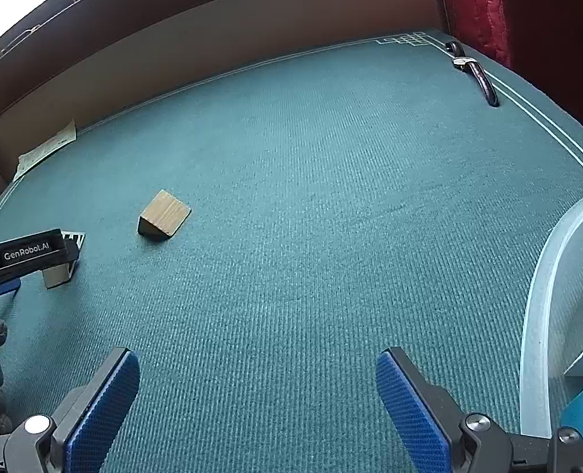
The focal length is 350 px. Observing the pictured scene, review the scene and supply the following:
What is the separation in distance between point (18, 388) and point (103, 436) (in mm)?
175

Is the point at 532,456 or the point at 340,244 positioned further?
the point at 340,244

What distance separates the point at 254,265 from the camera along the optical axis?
20.2 cm

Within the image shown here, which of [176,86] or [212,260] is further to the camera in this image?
[176,86]

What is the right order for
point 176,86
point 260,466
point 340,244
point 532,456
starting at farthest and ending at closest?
point 176,86
point 340,244
point 260,466
point 532,456

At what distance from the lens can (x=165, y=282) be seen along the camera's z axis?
0.210m

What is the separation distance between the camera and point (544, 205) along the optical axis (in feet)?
0.581

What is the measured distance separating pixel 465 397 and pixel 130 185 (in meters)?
0.324

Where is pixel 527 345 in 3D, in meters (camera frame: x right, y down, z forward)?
(0.083, 0.036, 0.098)

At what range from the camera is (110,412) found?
8.0 centimetres

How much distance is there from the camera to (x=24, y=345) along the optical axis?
19.9 centimetres

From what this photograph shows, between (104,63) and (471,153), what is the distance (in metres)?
0.605

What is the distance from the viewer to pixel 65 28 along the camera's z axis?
1.524 ft

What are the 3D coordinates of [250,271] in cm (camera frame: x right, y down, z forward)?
(-2.3, 2.0, 19.9)

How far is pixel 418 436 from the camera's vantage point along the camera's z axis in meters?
0.078

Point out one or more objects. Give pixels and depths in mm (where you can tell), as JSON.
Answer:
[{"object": "wedge", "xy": [163, 214], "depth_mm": 244}, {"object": "wristwatch", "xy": [478, 73], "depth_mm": 285}, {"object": "clear round container", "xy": [543, 287]}]

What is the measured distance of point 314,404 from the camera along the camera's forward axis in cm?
13.6

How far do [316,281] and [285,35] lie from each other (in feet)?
1.604
